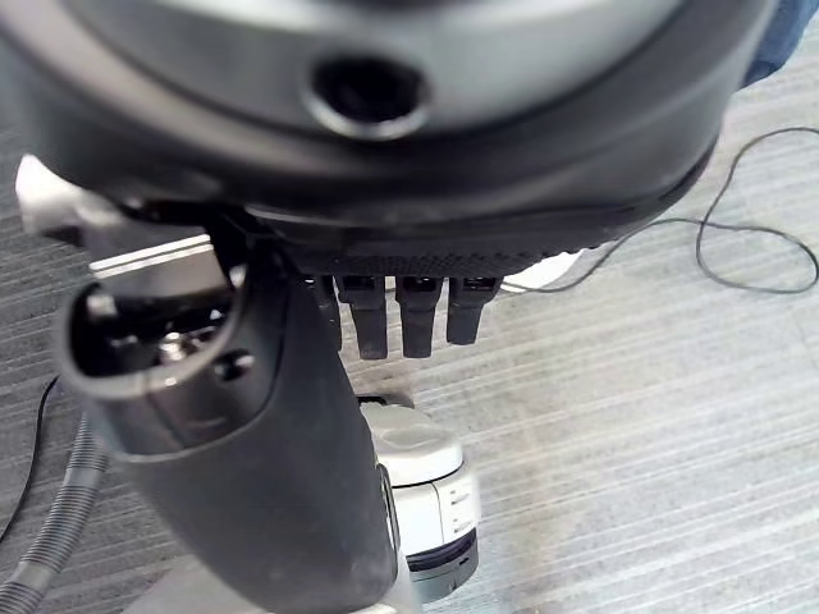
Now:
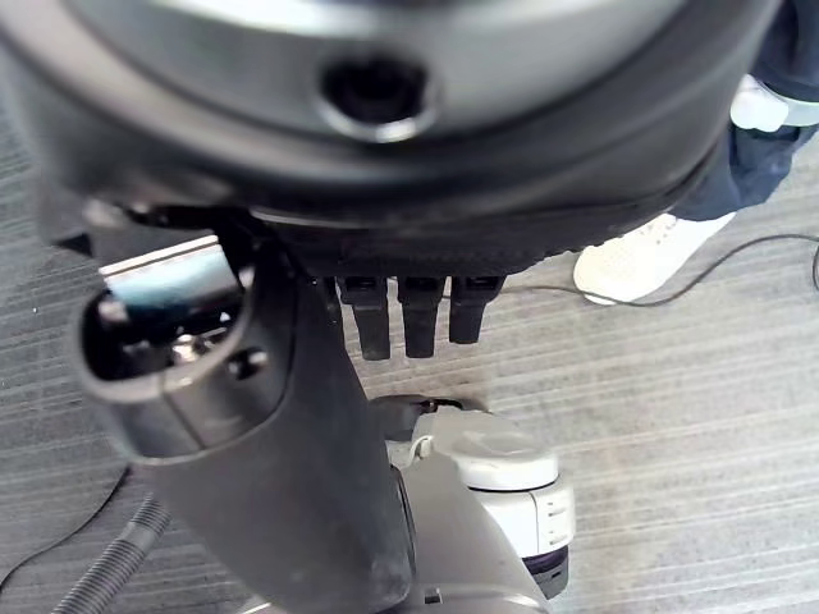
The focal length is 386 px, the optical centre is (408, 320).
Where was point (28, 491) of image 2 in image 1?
out of view
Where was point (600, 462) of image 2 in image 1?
[520, 443]
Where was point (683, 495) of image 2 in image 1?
[595, 466]
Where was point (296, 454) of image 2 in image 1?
on the gripper
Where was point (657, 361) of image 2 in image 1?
[566, 343]
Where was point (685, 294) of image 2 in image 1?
[587, 279]
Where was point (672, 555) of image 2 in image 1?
[589, 524]
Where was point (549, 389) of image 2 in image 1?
[470, 377]
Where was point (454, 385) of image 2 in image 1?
[379, 381]
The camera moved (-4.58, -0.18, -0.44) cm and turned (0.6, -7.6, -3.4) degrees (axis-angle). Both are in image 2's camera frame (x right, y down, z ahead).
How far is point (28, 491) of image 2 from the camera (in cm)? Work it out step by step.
Match in image 1: out of view, so can't triangulate
Estimated depth ≈ 76.6 cm
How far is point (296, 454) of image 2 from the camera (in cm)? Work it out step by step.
Match in image 1: it moves with the camera, so can't triangulate
Estimated depth ≈ 6.6 cm
